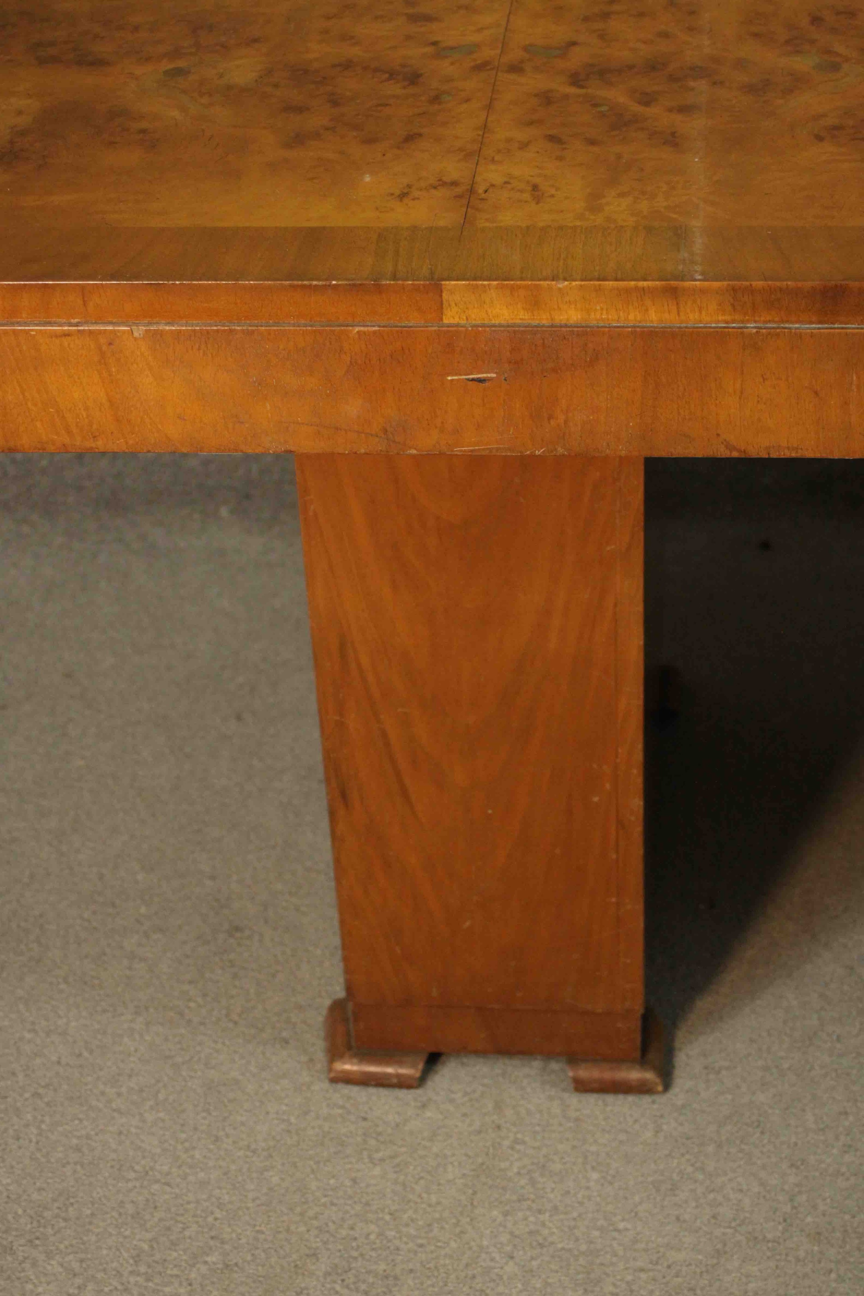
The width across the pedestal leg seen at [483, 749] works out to 0.26 m.
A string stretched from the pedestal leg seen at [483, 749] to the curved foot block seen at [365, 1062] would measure 0.33 m.
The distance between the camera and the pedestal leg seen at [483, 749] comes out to 1.99 m.
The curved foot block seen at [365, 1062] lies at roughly 2.11 m from the camera.
